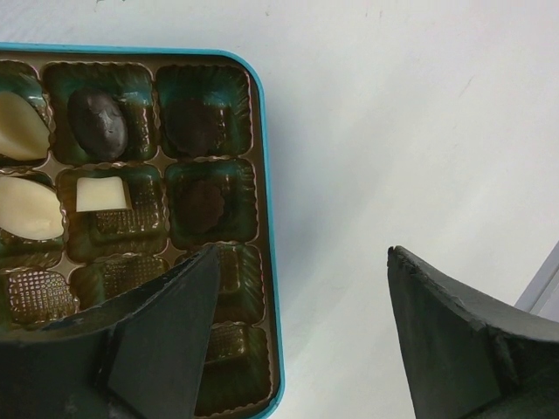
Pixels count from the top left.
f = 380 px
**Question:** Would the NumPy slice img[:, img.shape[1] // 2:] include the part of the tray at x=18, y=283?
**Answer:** No

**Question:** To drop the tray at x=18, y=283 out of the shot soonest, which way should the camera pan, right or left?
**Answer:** Right

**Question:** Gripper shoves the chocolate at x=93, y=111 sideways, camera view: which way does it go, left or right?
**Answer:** Left

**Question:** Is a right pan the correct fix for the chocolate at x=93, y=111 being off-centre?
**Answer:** No

